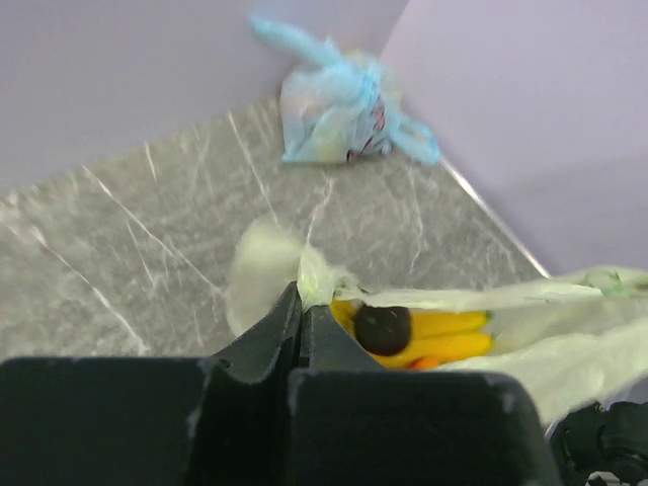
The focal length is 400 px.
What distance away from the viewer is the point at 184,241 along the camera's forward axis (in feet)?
1.784

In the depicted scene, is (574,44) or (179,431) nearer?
(179,431)

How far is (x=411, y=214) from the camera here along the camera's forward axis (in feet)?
2.322

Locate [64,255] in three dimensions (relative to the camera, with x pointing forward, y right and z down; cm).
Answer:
(48.3, -31.8, 1.2)

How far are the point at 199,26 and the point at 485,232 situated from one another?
588 mm

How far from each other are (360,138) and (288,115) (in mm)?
123

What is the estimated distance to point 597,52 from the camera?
0.586 metres

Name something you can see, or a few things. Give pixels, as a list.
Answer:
- dark grape (383, 329)
- banana (446, 326)

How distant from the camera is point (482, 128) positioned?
77.1cm

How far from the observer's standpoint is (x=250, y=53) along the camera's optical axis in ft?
1.932

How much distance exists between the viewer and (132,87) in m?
0.498

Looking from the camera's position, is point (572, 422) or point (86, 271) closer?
point (86, 271)

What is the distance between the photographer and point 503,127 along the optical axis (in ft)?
2.424

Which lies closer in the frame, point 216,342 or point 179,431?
point 179,431

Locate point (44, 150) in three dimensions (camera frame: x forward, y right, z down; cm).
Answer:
(48.4, -34.4, -11.8)

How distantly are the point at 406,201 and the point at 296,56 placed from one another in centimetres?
31.1

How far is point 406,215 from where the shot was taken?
0.703 meters

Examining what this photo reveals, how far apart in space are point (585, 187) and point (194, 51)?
67.0 cm
